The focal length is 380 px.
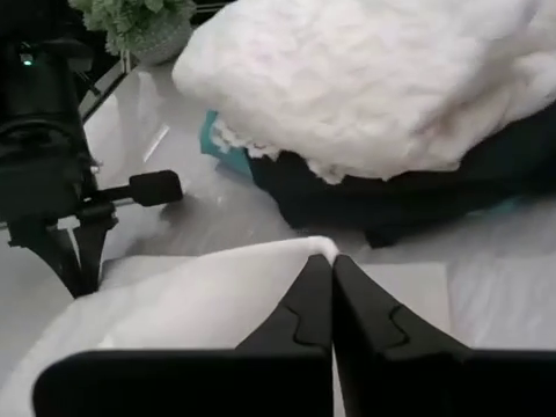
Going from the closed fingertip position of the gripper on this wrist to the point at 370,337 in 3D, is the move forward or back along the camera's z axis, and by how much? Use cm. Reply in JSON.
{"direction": "back", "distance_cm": 4.5}

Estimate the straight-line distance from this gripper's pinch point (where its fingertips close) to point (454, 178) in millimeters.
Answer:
120

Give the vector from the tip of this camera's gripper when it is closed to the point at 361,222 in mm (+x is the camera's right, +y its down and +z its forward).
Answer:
(41, -10, 139)

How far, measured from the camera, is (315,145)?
7.92 inches

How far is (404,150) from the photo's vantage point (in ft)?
0.578

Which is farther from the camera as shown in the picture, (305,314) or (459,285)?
(459,285)

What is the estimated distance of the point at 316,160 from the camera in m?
0.212

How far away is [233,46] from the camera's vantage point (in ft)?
0.747

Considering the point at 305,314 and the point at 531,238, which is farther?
the point at 531,238

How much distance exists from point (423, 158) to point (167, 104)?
15.27 inches

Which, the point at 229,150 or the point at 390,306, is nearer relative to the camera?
the point at 390,306

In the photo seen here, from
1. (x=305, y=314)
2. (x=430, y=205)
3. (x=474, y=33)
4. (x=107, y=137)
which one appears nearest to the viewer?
(x=305, y=314)

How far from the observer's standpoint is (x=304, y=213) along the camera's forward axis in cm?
27.0

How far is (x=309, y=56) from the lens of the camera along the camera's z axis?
0.198m

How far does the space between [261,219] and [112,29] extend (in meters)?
0.314

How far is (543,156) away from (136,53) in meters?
0.455

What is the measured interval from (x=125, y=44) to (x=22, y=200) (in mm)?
281

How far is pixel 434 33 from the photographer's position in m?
0.164

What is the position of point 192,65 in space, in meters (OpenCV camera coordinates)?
(-0.054, -0.091, 0.244)

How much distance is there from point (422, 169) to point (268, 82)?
0.096 m

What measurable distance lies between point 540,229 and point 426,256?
70 mm

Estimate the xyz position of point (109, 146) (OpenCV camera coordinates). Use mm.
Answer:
(-210, -77, 479)

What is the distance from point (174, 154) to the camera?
418 millimetres

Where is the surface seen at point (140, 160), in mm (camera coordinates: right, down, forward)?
(-155, -55, 435)

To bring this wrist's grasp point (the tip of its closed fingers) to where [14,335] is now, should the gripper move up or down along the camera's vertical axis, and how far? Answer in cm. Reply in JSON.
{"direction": "down", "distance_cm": 9.5}

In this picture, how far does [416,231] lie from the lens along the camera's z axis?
259 mm

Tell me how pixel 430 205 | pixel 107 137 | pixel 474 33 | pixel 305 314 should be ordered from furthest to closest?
pixel 107 137, pixel 430 205, pixel 474 33, pixel 305 314
